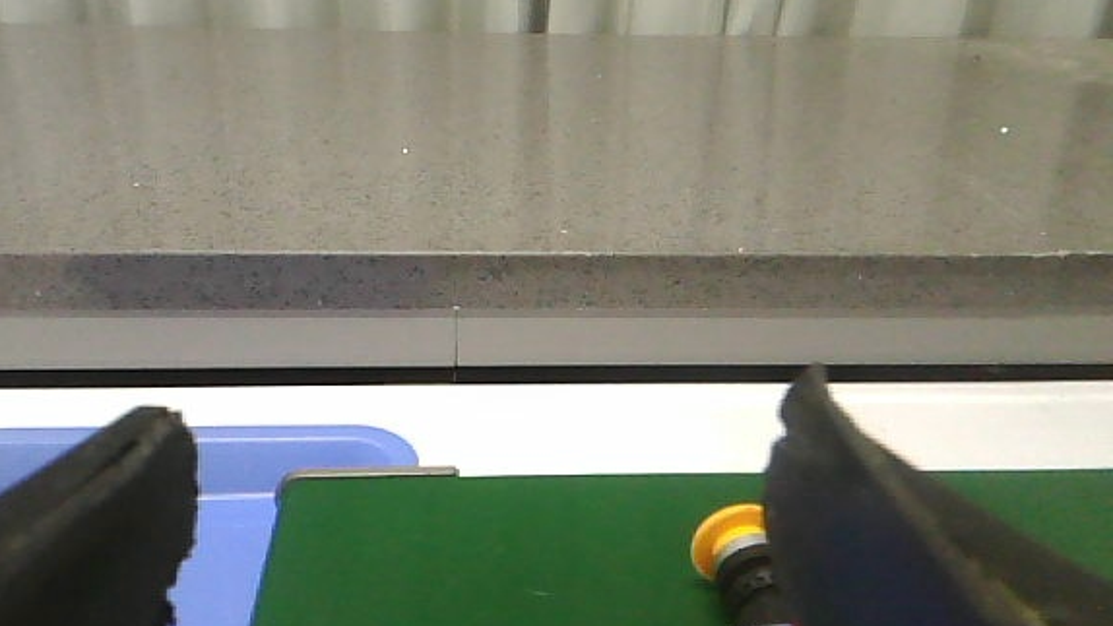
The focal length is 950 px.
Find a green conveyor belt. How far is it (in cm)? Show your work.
Position in the image: (446, 619)
Edges: (256, 617), (722, 617)
Size in pixels = 722 - 256 = 466 px
Physical size ~ 17.2 cm
Depth = focal length * physical size / size in pixels = 950 * 17.2 / 466 = 35.1 cm
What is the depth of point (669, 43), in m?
1.106
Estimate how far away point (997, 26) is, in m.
1.180
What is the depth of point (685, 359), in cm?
62.3
